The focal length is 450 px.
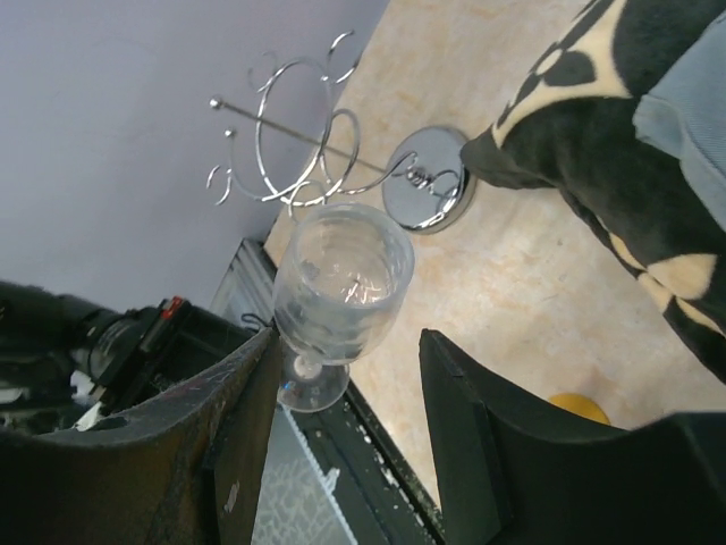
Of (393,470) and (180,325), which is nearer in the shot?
(180,325)

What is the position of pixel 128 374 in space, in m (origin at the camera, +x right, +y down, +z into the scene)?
(-0.173, 0.072, 0.326)

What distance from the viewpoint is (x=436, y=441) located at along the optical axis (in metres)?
0.12

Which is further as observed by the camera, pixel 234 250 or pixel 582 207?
pixel 234 250

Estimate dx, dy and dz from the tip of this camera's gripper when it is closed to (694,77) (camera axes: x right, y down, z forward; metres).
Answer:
(0.163, -0.115, 0.062)

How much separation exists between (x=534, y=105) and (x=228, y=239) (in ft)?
2.36

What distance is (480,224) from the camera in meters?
0.55

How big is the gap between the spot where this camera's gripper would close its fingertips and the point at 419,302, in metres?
0.46

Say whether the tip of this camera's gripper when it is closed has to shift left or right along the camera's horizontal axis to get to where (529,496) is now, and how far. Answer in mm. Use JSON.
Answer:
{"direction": "right", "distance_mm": 26}

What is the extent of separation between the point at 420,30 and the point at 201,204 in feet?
1.61

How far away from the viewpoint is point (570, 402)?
45.1 centimetres

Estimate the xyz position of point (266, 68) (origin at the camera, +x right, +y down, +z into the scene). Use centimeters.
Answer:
(-16.3, -34.9, 74.5)

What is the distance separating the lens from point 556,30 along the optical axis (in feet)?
1.66

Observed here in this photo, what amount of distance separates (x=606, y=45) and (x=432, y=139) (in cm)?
30.9

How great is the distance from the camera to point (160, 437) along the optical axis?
62mm

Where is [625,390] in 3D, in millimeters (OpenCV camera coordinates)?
(249, 108, 418)

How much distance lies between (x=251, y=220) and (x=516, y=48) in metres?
0.59

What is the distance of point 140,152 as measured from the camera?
0.72 metres

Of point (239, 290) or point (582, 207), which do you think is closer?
point (582, 207)

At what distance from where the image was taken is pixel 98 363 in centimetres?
33.8

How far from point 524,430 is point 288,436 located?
0.75 m

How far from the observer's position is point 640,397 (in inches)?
16.10

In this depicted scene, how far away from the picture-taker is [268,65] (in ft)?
2.44

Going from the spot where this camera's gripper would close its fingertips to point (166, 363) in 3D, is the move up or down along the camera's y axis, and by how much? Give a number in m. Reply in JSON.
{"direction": "down", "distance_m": 0.047}

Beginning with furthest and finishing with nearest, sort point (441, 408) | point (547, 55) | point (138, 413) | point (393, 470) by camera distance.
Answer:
point (393, 470) → point (547, 55) → point (441, 408) → point (138, 413)

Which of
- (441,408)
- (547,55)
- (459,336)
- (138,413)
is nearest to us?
(138,413)

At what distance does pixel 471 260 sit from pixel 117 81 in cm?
56.9
